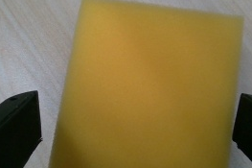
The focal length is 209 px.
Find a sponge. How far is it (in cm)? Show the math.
Position in the image: (147, 107)
Edges: (62, 97), (233, 116)
Size in pixels = √((233 − 62)² + (116 − 97)²) = 172 px
Real size ≈ 7.0 cm
Distance = focal length × real size / size in pixels = 209 × 7.0 / 172 = 8.5 cm
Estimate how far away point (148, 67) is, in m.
0.09
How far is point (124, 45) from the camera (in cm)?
8.7
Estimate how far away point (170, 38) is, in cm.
8.6
